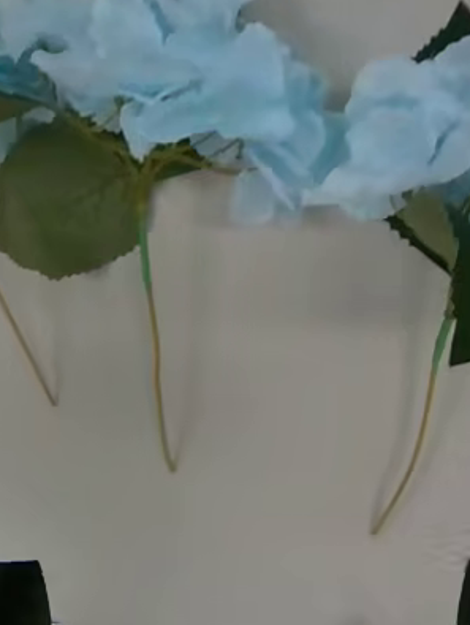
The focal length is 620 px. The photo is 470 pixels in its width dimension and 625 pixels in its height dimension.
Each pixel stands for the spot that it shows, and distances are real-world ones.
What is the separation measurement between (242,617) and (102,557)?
11.8cm

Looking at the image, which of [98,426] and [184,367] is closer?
[184,367]

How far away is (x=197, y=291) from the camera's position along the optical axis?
359 mm

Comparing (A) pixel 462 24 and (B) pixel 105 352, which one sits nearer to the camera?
(A) pixel 462 24

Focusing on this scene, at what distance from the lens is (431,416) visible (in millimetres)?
342

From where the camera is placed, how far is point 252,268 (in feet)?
1.115

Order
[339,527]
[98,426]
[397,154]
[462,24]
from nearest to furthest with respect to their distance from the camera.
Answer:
[397,154]
[462,24]
[339,527]
[98,426]

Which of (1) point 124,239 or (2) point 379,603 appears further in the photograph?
(2) point 379,603

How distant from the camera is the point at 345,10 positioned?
0.267m

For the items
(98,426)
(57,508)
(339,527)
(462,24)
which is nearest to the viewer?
(462,24)

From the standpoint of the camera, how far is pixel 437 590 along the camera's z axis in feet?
1.294

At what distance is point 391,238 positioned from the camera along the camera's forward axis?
0.306 metres

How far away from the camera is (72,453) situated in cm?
45.7

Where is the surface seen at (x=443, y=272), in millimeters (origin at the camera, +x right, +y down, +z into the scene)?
(103, -20, 304)

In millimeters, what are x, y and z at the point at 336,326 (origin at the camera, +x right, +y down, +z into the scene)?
(55, 7, 338)

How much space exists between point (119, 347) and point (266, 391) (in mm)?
98

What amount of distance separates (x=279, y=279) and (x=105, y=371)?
142 mm

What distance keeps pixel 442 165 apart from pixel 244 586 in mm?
353

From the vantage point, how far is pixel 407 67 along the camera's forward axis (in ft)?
0.751

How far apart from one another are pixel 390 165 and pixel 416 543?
259 millimetres

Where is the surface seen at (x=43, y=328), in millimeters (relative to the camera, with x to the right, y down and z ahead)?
(-126, 10, 413)

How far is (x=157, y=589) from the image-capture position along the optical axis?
49.0 cm

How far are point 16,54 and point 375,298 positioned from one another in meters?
0.204
